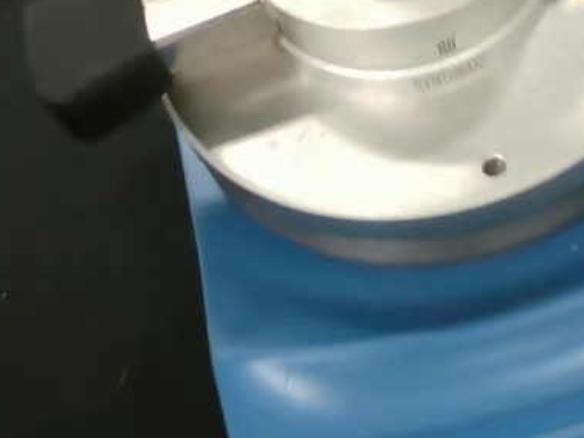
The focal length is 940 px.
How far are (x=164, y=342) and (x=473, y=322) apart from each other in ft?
0.345

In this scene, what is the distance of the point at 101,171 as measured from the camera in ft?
1.180

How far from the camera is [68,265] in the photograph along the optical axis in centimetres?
34.3

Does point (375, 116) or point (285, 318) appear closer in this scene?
point (375, 116)

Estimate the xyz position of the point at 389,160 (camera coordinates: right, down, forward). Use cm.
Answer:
(2.7, -1.6, 25.7)

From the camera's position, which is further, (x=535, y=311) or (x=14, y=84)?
(x=14, y=84)

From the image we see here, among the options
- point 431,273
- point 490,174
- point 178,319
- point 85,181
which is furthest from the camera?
point 85,181

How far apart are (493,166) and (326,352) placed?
0.076m

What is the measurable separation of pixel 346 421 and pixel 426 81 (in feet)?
0.325

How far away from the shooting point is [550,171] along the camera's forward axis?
0.802 ft

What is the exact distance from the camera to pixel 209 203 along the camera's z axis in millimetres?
320

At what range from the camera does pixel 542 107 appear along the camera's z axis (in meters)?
0.250

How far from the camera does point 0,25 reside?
1.348 feet

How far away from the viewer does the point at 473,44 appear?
239 mm

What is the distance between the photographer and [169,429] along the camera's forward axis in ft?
0.996

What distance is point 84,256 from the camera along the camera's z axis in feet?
1.126

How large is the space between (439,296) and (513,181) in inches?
1.96

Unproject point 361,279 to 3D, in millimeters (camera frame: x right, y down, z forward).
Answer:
(21, 18, 288)

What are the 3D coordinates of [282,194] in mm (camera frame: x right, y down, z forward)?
(-3, -7, 262)

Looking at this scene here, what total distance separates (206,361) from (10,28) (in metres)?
0.186

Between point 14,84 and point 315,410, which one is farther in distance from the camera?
point 14,84

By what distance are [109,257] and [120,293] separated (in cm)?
1.6

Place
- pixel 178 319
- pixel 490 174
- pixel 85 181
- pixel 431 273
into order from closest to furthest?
pixel 490 174 → pixel 431 273 → pixel 178 319 → pixel 85 181
